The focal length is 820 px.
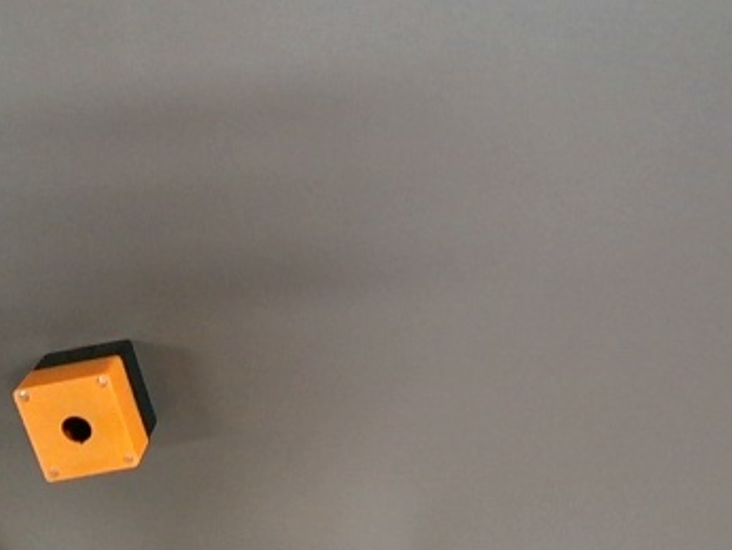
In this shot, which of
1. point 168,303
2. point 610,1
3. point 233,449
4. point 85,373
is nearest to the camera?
point 610,1

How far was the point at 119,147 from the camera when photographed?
0.591m

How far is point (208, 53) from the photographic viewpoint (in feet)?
1.869

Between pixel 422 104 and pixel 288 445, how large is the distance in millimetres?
295

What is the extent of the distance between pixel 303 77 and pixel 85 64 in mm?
151

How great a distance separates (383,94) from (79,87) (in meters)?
0.213

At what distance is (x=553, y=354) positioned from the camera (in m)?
0.646

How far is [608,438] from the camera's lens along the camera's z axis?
2.202 feet

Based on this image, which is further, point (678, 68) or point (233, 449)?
point (233, 449)

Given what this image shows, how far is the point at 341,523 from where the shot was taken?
27.52 inches

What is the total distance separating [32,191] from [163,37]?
0.493ft

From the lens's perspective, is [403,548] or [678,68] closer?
[678,68]

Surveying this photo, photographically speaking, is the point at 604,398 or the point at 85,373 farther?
the point at 604,398

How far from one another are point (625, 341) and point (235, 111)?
346mm

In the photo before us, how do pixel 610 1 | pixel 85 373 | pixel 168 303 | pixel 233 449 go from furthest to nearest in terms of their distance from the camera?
pixel 233 449, pixel 168 303, pixel 85 373, pixel 610 1

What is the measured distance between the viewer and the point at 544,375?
0.652m

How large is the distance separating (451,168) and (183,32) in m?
0.209

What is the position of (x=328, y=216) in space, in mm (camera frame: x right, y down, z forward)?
(-27, -43, 609)

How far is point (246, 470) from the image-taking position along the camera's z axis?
682 mm

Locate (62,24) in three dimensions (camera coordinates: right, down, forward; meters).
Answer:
(-0.206, -0.170, 0.564)

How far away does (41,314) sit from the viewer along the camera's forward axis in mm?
634

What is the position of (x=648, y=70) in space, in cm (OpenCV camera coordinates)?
(19.9, -14.3, 57.3)

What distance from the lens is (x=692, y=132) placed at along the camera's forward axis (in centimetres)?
58.7
